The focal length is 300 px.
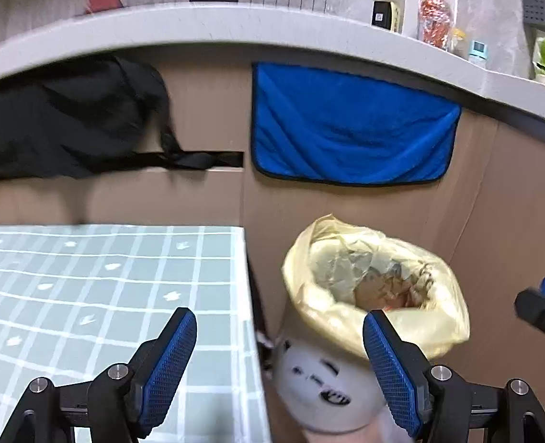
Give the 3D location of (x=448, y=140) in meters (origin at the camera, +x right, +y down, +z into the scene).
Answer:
(0.309, -0.147, 0.441)

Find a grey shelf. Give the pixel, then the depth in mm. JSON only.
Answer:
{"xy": [230, 23], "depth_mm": 311}

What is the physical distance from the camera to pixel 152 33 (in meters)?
0.30

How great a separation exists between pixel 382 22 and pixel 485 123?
42.4 centimetres

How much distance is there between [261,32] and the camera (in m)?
0.32

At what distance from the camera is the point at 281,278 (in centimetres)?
54.5

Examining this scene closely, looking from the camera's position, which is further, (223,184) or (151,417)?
(223,184)

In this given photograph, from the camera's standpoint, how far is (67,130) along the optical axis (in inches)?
13.84

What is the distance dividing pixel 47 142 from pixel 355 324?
483mm

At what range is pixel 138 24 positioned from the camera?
28.9cm

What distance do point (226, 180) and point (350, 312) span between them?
0.27 metres

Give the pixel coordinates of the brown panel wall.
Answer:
(541, 222)

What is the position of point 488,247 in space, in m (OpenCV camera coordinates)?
(0.380, 0.042, 0.414)

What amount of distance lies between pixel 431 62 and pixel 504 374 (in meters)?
0.52

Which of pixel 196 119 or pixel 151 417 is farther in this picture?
pixel 196 119

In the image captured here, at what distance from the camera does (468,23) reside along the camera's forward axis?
590mm

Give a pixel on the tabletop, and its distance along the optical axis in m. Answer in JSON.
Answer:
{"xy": [62, 318], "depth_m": 0.268}

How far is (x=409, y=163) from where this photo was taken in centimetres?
44.7

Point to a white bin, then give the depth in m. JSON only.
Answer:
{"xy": [321, 394], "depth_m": 0.359}

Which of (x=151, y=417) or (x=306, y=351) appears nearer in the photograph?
(x=151, y=417)

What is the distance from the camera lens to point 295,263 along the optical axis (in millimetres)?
352
